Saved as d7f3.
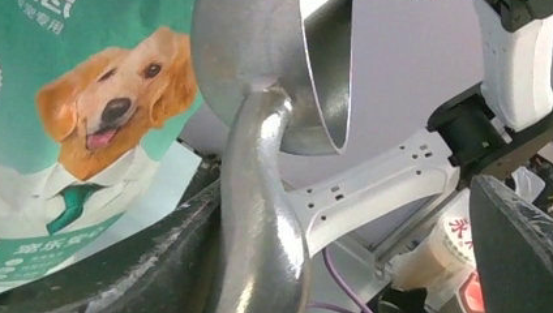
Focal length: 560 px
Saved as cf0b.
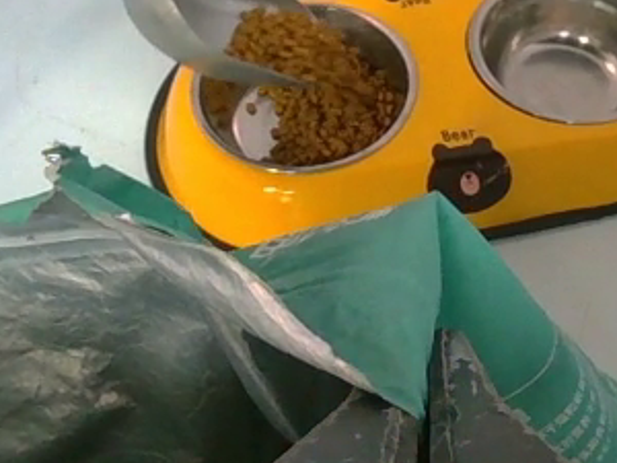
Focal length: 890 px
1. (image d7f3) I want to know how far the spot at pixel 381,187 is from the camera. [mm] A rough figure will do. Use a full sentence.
The spot at pixel 381,187 is at a depth of 565 millimetres.
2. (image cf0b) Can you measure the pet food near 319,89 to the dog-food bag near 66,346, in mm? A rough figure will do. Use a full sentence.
The real-world distance between the pet food near 319,89 and the dog-food bag near 66,346 is approximately 401 millimetres.
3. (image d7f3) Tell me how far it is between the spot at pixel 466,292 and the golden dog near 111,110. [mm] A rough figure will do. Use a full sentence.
From the spot at pixel 466,292 to the golden dog near 111,110 it is 695 millimetres.
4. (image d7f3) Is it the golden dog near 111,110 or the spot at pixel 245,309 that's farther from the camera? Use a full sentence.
Comparing how far the golden dog near 111,110 and the spot at pixel 245,309 are from the camera, the farther is the golden dog near 111,110.
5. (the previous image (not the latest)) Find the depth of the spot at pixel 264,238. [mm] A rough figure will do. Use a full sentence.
The distance from the camera to the spot at pixel 264,238 is 101 millimetres.
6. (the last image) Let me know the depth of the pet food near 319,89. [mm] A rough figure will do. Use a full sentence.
The depth of the pet food near 319,89 is 562 millimetres.
